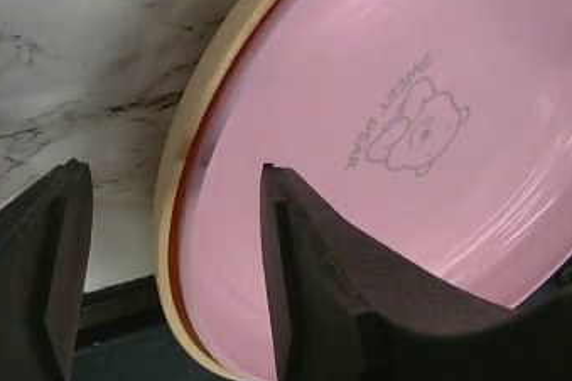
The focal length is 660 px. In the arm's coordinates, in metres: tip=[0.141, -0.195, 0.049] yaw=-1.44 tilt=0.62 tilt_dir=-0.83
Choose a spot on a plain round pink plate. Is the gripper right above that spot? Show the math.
Plain round pink plate: pixel (441, 73)
Spot straight below the gripper: (106, 104)
Offset right in the picture ≈ 0.113 m
Offset up in the picture ≈ -0.014 m (measured in the arm's xy plane; from this camera angle, the point appears above the landing spot)
Picture right, in the arm's axes = (cos(yaw), sin(yaw)) = (cos(-1.44), sin(-1.44)) = (0.130, -0.991)
Picture up, in the arm's axes = (-sin(yaw), cos(yaw)) = (0.991, 0.130)
Move = offset right × picture right + offset up × picture up = 0.113 × (0.130, -0.991) + (-0.014) × (0.991, 0.130) = (0.001, -0.114) m
Goal = tip + move = (0.141, -0.195) + (0.001, -0.114) = (0.142, -0.309) m
Distance to move = √(0.001² + (-0.114)²) = 0.114 m
Lined up (within 0.02 m)? 0.114 ≥ 0.02, so no
